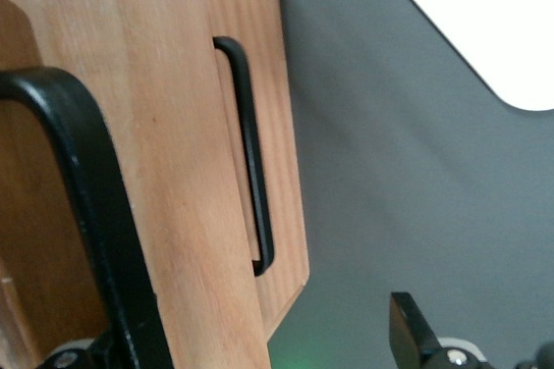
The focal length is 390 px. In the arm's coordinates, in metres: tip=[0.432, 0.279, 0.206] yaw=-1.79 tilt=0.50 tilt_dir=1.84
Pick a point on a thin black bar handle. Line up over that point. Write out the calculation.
Thin black bar handle: at (225, 44)
Going straight down, the gripper lands at: (395, 141)
Offset right in the picture ~ -0.079 m
Offset up in the picture ~ 0.091 m
Picture right, in the arm's axes = (cos(yaw), sin(yaw)) = (cos(-1.79), sin(-1.79)) = (-0.217, -0.976)
Picture up, in the arm's axes = (-sin(yaw), cos(yaw)) = (0.976, -0.217)
Move = offset right * picture right + offset up * picture up = -0.079 * (-0.217, -0.976) + 0.091 * (0.976, -0.217) = (0.106, 0.057) m
New position = tip + move = (0.432, 0.279) + (0.106, 0.057) = (0.538, 0.336) m
Length of the move = sqrt(0.106**2 + 0.057**2) = 0.120 m
Lined up already (within 0.02 m)? 0.120 >= 0.02, so no
